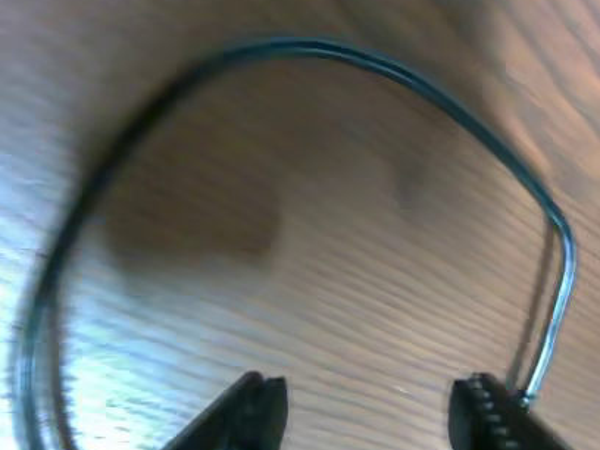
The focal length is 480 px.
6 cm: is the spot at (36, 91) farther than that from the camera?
Yes
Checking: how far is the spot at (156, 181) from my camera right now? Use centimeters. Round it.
11 cm
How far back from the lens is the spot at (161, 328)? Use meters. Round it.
0.12 m
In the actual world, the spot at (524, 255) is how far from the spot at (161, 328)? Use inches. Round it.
5 in
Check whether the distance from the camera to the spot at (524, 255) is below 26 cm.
Yes
